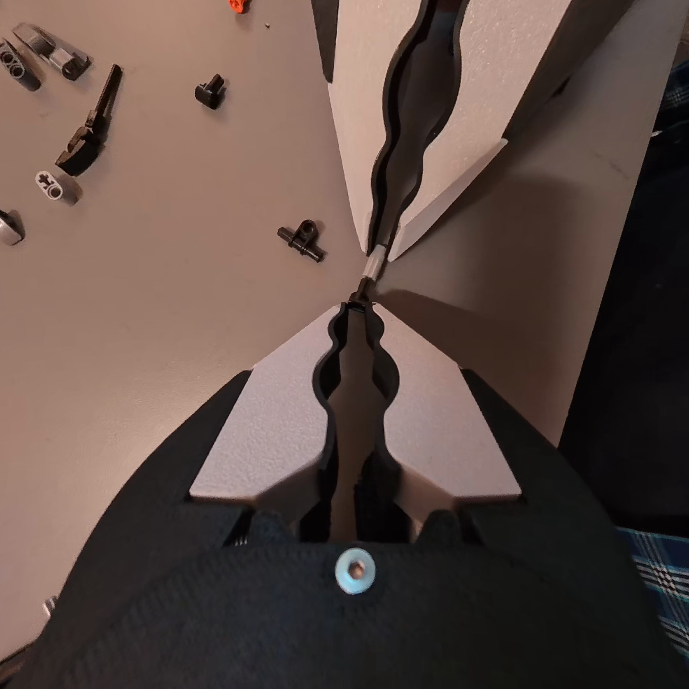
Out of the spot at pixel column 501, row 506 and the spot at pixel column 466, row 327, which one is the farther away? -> spot at pixel column 466, row 327
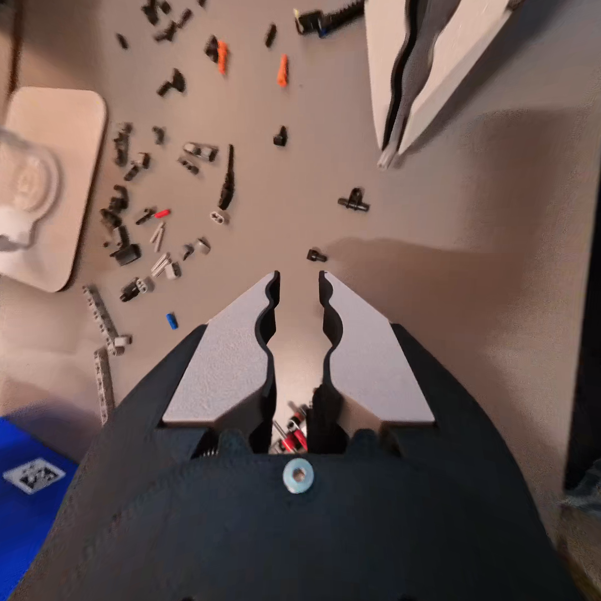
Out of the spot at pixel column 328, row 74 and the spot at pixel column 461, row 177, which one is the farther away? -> spot at pixel column 328, row 74
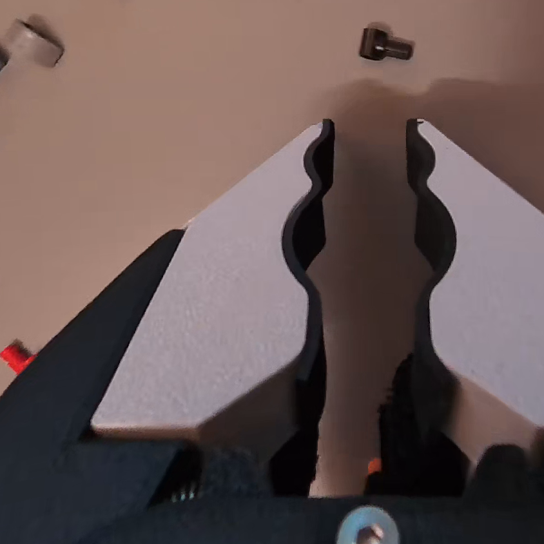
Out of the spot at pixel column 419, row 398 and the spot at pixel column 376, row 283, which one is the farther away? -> spot at pixel column 376, row 283
